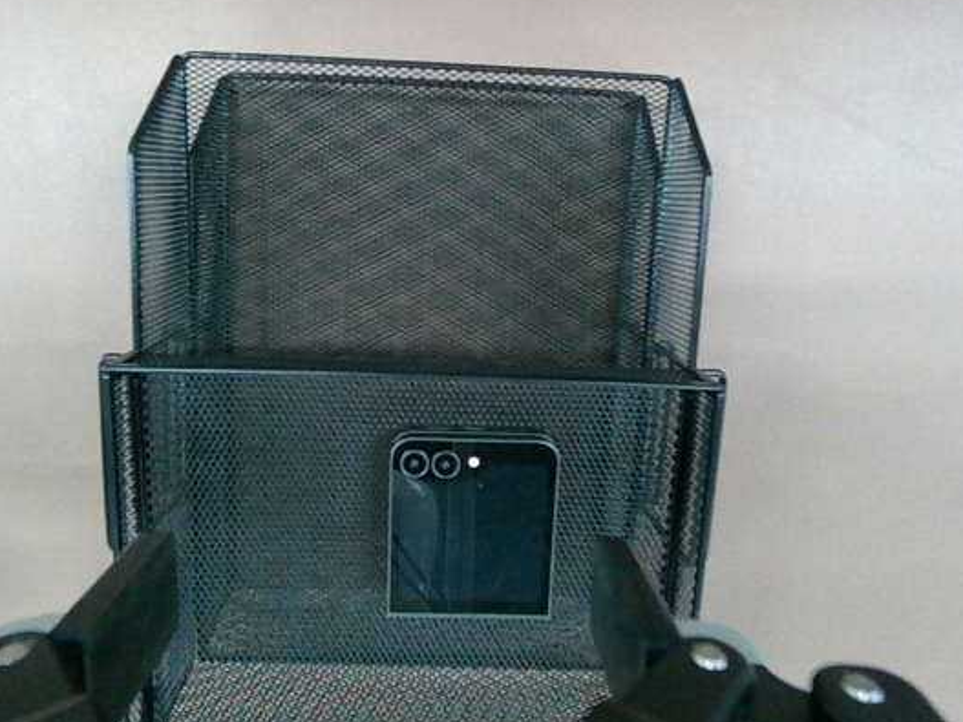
Q1. How much space is there between your fingertips and the small squarish black phone seen at column 474, row 525? No need to be exact.
A1. 15 centimetres

